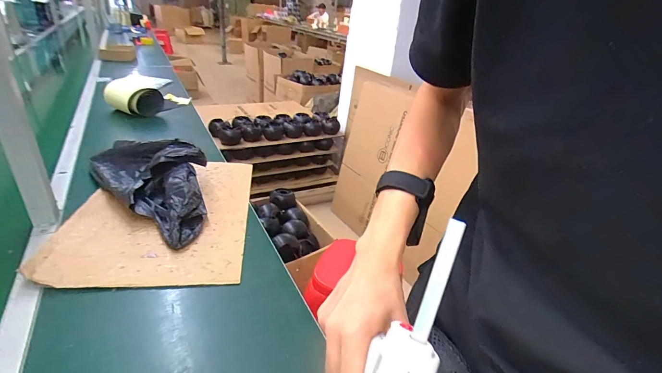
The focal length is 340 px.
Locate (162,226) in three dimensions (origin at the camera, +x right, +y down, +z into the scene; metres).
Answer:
(-0.356, 0.085, 0.713)

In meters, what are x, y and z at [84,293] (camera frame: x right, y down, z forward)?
(-0.409, 0.177, 0.560)

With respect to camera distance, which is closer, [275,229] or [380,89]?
[275,229]

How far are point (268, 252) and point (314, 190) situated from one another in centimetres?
147.0

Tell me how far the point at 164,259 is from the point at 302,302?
0.282 m

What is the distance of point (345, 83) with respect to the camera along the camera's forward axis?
2.229 meters

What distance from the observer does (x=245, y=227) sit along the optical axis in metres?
0.757

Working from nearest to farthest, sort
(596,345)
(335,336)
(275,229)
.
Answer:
(596,345)
(335,336)
(275,229)

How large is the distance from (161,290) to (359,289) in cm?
42.4

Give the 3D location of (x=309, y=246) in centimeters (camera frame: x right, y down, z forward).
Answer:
(-8.9, 25.2, 141.3)

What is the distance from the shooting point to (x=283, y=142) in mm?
2052

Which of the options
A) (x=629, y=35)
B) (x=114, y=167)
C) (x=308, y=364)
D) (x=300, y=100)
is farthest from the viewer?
(x=300, y=100)

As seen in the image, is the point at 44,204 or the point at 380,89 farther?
the point at 380,89

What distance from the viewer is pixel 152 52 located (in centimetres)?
241.8

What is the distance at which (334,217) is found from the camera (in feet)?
7.039

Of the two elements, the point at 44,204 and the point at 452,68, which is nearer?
the point at 452,68

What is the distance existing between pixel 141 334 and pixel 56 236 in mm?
307

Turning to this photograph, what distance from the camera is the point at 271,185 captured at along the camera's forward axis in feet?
6.933

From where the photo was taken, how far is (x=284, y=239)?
4.318ft

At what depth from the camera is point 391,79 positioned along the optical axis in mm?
1769

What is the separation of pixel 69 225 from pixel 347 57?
1.867 metres

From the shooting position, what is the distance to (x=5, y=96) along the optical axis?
0.615 m

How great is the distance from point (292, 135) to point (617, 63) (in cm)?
194.5
